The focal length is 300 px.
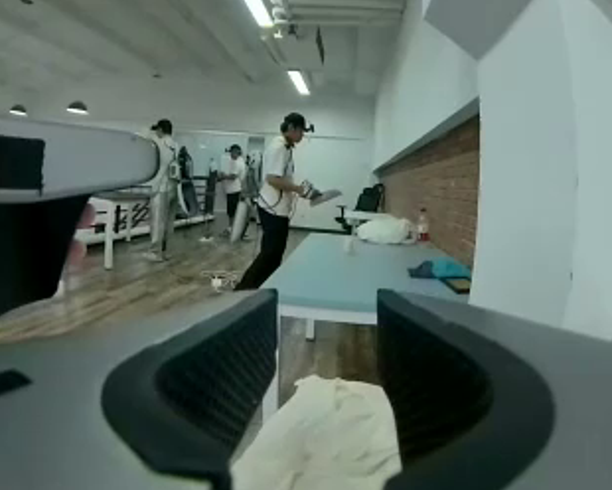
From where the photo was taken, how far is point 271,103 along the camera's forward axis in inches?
179.33

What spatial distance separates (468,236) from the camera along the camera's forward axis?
1241 millimetres

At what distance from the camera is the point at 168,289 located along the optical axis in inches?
104.96

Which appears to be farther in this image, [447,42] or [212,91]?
[212,91]

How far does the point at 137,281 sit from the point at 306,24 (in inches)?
118.92

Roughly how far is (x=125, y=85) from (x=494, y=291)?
241.91 inches

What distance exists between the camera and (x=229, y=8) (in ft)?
9.233

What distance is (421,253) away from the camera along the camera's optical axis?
5.003 feet

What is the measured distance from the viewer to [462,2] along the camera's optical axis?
0.487 metres

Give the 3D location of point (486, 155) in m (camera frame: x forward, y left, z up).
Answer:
(0.658, -0.463, 0.206)

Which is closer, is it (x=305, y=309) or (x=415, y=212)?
(x=305, y=309)

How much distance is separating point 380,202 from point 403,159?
1859 mm

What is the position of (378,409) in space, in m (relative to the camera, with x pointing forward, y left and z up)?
(0.329, -0.076, -0.187)

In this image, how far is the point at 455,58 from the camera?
958 millimetres

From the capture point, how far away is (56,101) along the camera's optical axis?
14.567 ft

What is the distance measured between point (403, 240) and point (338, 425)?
5.099 ft

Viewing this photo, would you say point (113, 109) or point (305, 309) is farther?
point (113, 109)

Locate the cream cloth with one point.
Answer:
[316, 481]
